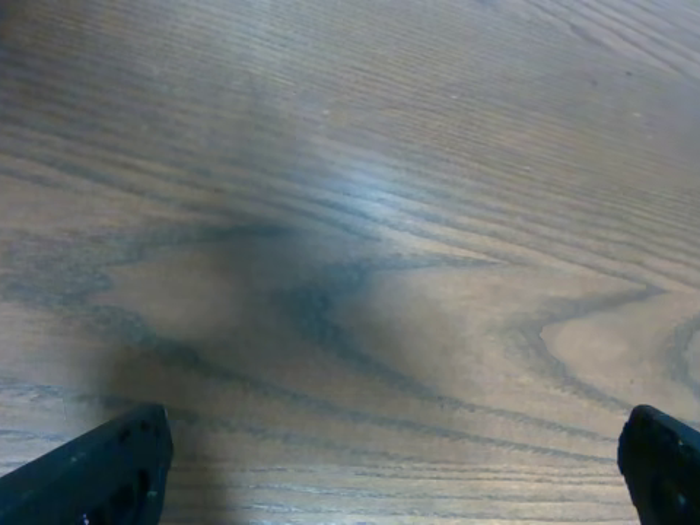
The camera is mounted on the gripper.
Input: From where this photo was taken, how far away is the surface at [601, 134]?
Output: 29.2 centimetres
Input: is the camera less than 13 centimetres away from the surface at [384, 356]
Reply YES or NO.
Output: NO
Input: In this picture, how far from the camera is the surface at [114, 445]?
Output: 8.6 centimetres
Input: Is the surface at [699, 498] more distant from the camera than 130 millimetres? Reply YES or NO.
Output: NO
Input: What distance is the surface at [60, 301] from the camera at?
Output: 18.3 centimetres
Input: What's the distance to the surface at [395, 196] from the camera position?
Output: 23.5 centimetres
